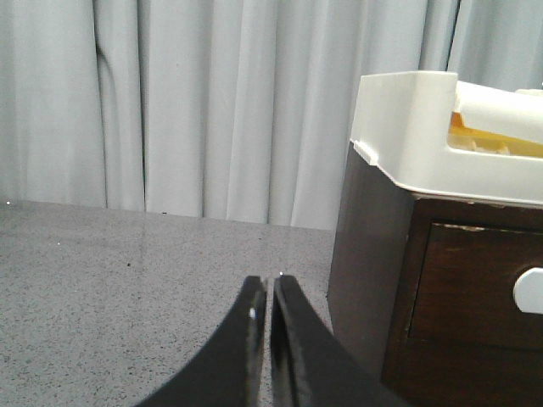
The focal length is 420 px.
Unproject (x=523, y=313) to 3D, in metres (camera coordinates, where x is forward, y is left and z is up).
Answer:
(0.261, -0.156, -0.078)

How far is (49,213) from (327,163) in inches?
20.48

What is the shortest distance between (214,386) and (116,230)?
2.315ft

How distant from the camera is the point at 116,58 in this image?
0.742 metres

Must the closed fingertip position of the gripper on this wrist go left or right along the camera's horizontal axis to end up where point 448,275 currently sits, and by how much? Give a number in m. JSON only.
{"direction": "right", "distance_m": 0.108}

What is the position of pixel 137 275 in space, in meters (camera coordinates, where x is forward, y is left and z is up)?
(0.576, 0.185, -0.121)

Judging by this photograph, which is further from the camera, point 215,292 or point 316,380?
point 215,292

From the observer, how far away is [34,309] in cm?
47.9

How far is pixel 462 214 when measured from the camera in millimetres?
248

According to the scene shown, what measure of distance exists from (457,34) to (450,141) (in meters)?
0.539

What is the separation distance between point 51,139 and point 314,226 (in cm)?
52.5

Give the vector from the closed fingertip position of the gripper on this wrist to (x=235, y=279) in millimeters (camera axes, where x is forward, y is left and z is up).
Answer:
(471, 51, -97)

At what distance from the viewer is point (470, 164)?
0.247 meters

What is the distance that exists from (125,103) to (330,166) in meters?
0.391

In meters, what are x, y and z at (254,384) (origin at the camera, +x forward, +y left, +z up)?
(0.066, 0.003, -0.031)

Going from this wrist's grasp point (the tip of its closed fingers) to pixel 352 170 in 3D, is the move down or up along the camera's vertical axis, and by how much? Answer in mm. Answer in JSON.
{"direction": "up", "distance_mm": 51}

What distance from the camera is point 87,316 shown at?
473 millimetres

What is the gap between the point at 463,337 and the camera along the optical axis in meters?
0.269

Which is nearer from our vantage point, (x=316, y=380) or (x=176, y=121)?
(x=316, y=380)

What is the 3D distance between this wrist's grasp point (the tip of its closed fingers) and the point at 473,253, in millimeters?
183

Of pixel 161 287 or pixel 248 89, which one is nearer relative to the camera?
pixel 161 287

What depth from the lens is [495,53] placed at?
0.722m

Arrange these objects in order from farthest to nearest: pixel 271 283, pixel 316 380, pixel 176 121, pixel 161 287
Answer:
1. pixel 176 121
2. pixel 161 287
3. pixel 271 283
4. pixel 316 380

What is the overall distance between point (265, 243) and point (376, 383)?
656 mm

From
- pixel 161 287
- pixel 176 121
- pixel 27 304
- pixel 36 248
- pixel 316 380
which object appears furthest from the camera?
pixel 176 121

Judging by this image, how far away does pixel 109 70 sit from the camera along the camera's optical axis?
762 mm

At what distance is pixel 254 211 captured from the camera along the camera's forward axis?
79.9cm
